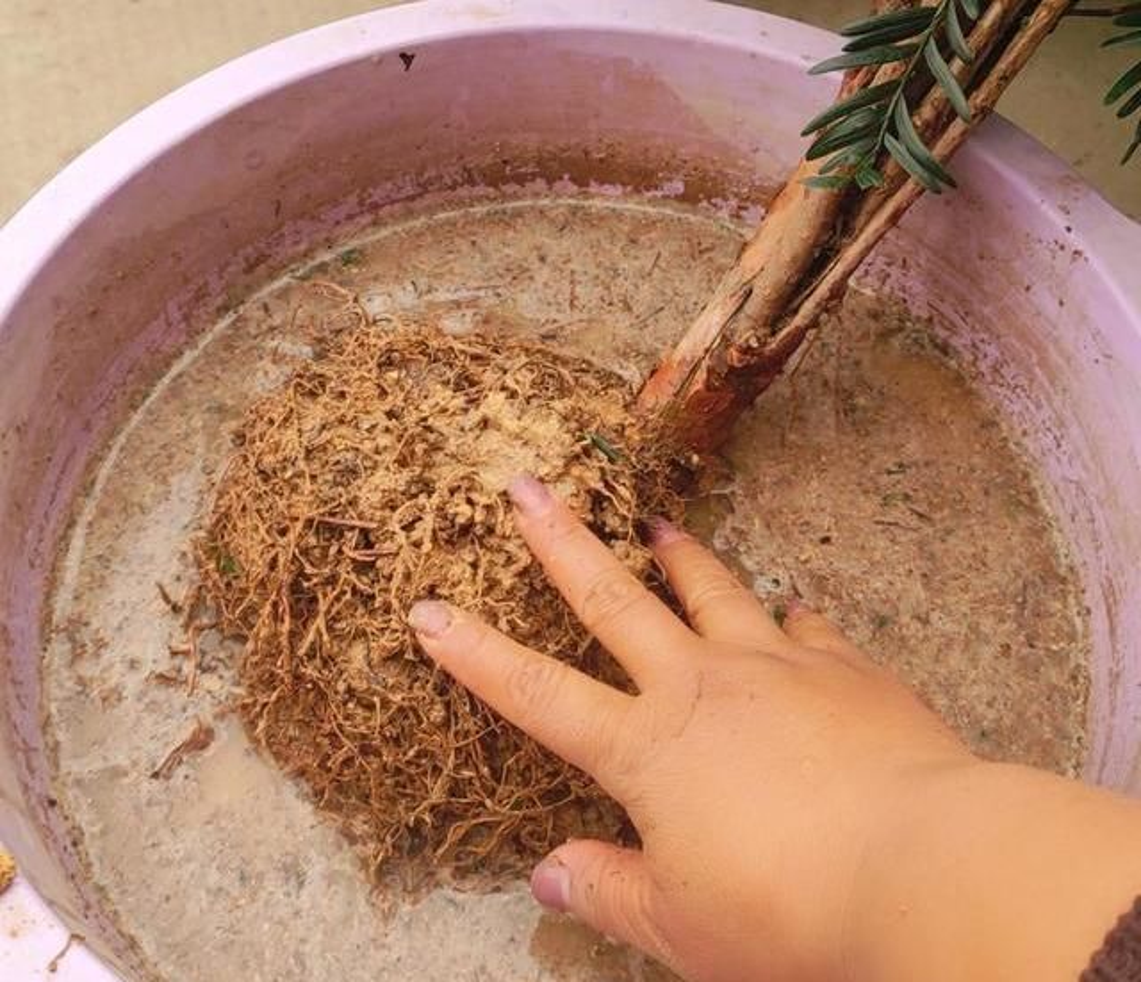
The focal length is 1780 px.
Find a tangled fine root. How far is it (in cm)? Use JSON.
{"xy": [403, 539], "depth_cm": 49.6}
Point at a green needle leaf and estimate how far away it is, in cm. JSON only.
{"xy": [865, 57], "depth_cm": 47.3}
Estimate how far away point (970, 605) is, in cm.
54.8
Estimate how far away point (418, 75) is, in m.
0.558
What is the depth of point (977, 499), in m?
0.565
